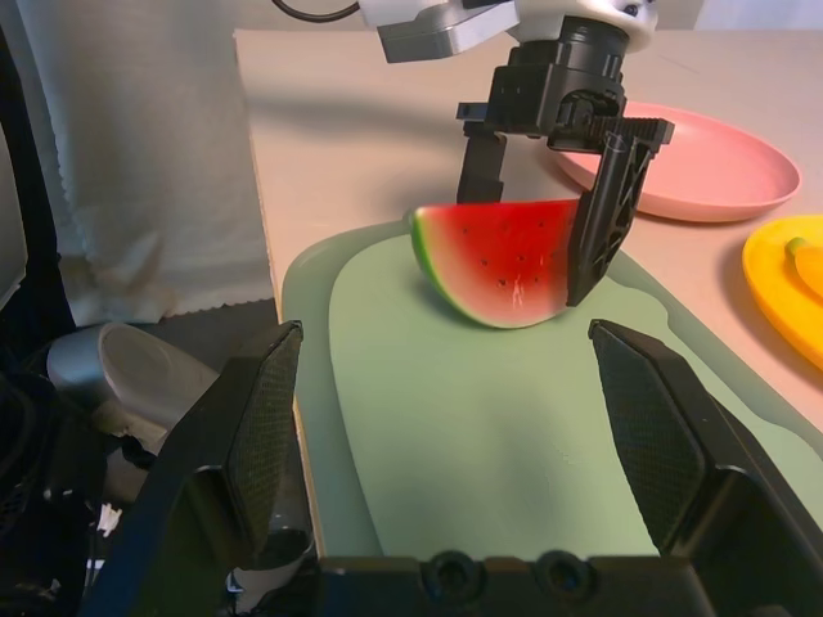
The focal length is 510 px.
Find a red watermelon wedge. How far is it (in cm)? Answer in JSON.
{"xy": [493, 257], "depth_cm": 24.5}
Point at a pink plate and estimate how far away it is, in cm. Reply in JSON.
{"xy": [718, 174], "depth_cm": 40.2}
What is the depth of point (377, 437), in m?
0.217
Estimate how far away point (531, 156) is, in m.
0.423
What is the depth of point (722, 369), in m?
0.253
